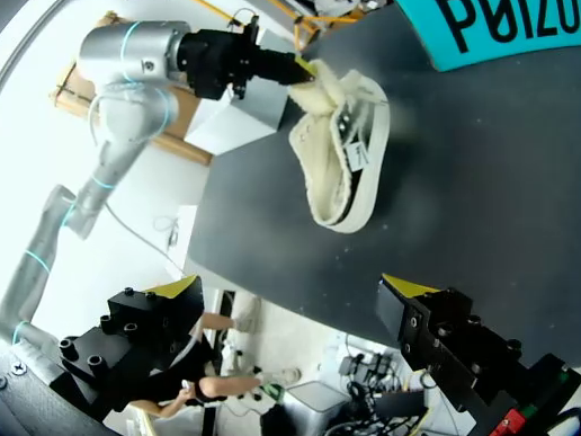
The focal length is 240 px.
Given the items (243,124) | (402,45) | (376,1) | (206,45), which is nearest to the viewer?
(206,45)

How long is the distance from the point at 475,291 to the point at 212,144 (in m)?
0.783

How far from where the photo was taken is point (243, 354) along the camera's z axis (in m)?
1.590

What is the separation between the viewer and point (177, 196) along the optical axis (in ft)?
4.947

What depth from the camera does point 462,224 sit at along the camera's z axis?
212 mm

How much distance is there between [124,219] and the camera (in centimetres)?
128.7

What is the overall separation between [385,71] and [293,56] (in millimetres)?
193

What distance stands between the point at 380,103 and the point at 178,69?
0.291 metres

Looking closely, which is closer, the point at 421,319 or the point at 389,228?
the point at 421,319

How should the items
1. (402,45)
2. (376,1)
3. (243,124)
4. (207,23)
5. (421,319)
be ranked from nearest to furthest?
(421,319) → (402,45) → (243,124) → (376,1) → (207,23)

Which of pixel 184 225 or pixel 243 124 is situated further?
pixel 184 225

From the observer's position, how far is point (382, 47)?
0.360 m

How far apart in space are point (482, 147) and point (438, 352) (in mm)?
263

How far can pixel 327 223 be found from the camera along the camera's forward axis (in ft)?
0.978

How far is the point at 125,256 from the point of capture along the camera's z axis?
1.299 meters

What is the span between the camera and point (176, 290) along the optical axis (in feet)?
0.293

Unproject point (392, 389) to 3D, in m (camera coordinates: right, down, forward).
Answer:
(0.394, 0.686, 0.697)

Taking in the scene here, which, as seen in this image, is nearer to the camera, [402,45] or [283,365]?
[402,45]

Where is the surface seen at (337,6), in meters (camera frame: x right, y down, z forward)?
(0.472, -2.085, 1.640)

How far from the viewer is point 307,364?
1163 mm

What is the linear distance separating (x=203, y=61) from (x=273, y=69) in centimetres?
9.7

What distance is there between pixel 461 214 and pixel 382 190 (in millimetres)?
115

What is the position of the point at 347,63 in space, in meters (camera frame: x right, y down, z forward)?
(0.125, -0.332, 0.429)
